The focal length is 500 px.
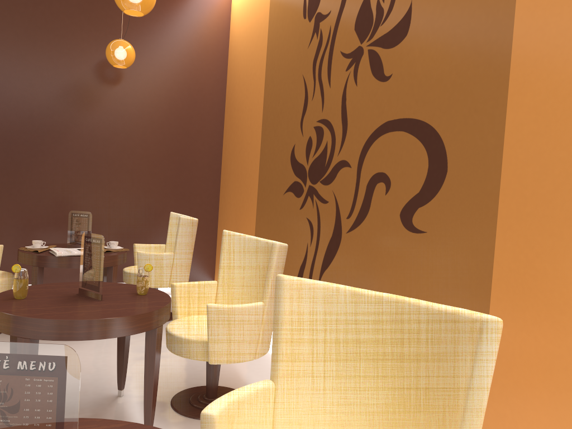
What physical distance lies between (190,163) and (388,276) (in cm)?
396

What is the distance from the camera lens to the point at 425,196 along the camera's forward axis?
7.97ft

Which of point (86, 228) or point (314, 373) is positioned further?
point (86, 228)

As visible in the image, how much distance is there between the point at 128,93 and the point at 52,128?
3.04ft

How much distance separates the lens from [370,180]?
2924 mm

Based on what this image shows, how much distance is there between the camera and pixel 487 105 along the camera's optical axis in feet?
6.82

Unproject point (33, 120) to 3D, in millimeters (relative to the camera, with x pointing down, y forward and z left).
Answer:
(-1021, 5375, 2736)

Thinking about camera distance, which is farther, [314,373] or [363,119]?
[363,119]

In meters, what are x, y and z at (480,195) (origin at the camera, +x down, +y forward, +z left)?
(-0.08, 2.09, -0.82)

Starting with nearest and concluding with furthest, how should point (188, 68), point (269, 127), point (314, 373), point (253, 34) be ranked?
1. point (314, 373)
2. point (269, 127)
3. point (253, 34)
4. point (188, 68)

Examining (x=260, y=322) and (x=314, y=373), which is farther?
(x=260, y=322)

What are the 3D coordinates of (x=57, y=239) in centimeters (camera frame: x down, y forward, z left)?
(28, 557, 257)

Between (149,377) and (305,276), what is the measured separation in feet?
5.04

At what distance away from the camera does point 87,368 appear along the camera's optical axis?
340cm

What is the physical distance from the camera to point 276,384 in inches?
63.5

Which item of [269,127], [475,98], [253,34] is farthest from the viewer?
[253,34]

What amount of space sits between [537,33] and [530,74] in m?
0.15

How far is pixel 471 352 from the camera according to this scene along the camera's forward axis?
1.28 m

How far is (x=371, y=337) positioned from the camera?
161 centimetres

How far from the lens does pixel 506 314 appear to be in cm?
193

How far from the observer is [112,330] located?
2232mm

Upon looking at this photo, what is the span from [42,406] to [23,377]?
0.06 m

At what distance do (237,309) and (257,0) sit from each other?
3.75 meters
